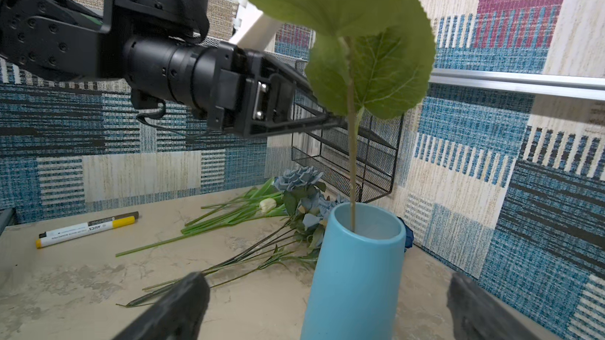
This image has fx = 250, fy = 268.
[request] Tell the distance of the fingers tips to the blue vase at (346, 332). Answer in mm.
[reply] around 154 mm
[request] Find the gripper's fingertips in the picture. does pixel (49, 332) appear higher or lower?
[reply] lower
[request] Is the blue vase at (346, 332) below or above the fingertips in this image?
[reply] below
